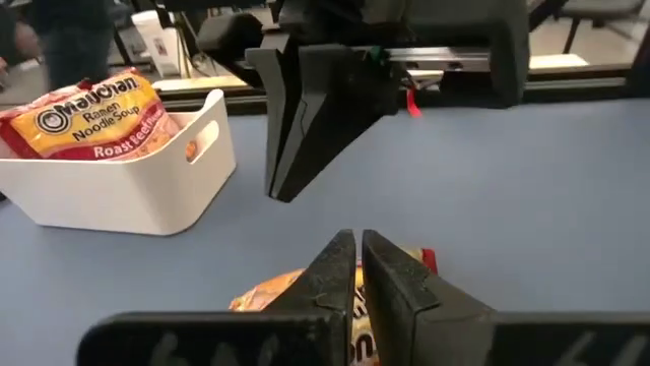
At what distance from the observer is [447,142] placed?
0.36 m

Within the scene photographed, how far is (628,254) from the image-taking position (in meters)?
0.22

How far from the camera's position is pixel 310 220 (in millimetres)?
285

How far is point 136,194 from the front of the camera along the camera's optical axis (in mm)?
253

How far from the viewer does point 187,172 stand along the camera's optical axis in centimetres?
27.6

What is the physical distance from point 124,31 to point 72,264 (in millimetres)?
4334

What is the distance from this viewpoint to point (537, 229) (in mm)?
247

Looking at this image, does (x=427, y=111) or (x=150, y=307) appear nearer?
(x=150, y=307)

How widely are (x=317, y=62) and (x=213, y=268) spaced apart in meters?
0.18

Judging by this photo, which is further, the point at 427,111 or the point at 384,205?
the point at 427,111

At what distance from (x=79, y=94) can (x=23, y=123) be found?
0.158 feet

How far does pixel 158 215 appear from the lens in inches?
10.65

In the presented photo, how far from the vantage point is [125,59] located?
12.377 feet

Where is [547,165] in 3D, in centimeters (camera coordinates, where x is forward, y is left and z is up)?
(30.7, -20.7, 2.0)

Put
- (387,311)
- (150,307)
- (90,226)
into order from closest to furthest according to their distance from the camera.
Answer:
(387,311), (150,307), (90,226)

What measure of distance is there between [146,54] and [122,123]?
4.09 m

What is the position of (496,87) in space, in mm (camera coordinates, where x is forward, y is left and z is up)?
(137, -71, 41)
